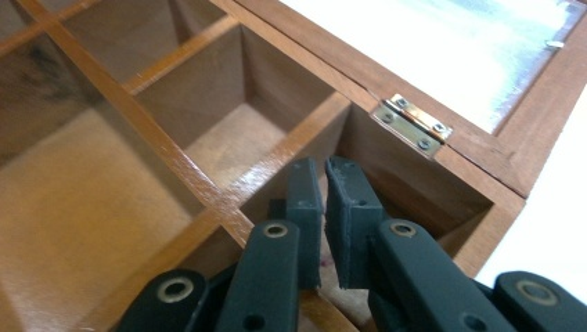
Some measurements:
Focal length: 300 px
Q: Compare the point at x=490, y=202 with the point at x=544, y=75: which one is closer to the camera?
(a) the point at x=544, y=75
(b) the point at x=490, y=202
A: (b)
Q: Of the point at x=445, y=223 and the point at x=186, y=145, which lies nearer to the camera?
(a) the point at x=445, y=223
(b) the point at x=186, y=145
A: (a)
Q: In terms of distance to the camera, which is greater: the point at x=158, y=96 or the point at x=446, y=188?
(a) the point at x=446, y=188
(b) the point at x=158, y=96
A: (b)
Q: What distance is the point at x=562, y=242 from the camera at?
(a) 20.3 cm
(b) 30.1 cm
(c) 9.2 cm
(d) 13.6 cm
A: (d)
